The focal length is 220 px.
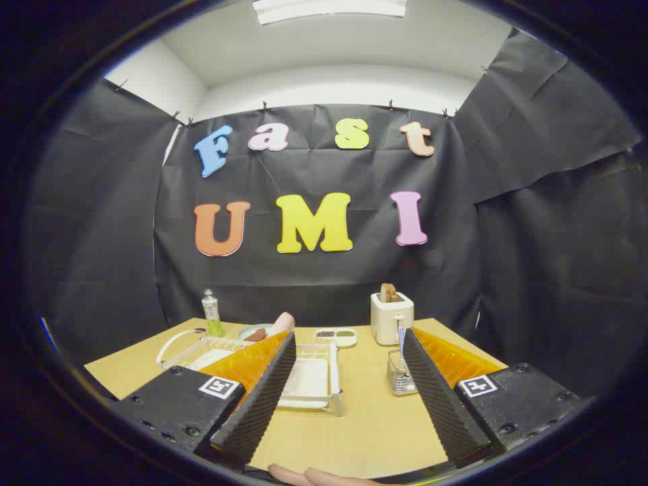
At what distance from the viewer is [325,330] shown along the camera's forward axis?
783 mm

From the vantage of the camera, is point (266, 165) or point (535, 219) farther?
point (266, 165)

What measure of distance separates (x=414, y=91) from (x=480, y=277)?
5.018 feet

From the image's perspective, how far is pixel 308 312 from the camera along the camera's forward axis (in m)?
0.961

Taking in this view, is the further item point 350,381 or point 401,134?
point 401,134

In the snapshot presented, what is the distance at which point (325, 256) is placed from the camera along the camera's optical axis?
0.997 m

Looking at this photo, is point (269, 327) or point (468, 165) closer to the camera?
point (269, 327)

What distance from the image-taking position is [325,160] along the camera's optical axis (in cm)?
105.1

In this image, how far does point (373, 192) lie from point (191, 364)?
3.605 feet

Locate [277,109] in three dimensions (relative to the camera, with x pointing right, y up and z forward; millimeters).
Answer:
(-325, 949, 1085)

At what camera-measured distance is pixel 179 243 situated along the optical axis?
3.137 ft

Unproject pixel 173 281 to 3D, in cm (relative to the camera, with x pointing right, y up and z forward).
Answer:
(-80.6, -21.8, 92.7)

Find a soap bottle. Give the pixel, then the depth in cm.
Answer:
(212, 314), 69.4 cm

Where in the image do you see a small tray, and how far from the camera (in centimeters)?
[335,335], 71.8 centimeters

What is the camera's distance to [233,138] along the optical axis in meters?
1.053

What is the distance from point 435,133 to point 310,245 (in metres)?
1.084

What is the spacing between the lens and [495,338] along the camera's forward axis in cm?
72.5

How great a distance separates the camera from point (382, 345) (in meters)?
0.618

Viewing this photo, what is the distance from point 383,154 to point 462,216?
0.578m

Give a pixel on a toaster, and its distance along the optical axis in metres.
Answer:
(388, 320), 0.615 metres

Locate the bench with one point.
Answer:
(372, 432)
